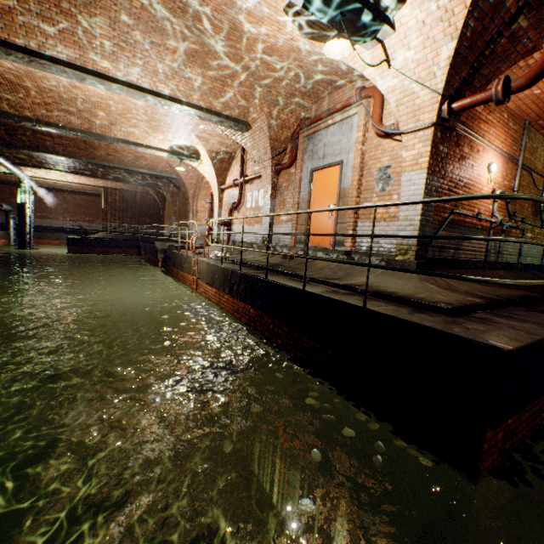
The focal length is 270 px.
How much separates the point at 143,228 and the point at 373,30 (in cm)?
2274

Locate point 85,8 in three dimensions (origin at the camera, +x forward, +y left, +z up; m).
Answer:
(5.00, 3.43, 4.84)

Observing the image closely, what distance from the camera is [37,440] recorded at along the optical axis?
7707 millimetres

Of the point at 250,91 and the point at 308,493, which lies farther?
the point at 250,91

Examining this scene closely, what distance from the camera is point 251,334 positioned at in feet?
18.8

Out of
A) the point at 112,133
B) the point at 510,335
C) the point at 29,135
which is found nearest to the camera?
the point at 510,335

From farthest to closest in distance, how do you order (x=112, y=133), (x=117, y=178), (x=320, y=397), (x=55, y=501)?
(x=117, y=178) > (x=112, y=133) > (x=55, y=501) > (x=320, y=397)

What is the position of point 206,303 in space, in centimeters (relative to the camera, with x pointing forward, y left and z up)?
(872, 208, -99)

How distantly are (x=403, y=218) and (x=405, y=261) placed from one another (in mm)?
840

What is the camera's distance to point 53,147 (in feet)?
43.7

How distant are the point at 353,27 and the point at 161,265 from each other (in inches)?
567

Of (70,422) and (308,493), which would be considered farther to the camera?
(70,422)

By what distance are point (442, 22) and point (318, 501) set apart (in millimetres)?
7450

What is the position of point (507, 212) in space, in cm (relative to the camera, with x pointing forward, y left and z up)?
(745, -643, 162)

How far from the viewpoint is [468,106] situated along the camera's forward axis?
439 cm

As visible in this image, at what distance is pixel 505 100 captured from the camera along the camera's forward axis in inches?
158

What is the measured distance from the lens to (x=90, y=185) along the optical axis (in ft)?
75.0

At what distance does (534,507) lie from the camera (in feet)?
12.5

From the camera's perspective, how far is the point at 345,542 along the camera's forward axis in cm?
375

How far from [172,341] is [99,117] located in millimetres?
9385

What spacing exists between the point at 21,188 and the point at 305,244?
79.8ft

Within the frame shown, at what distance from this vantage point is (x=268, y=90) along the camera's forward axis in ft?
23.3

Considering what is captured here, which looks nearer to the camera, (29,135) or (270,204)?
(270,204)
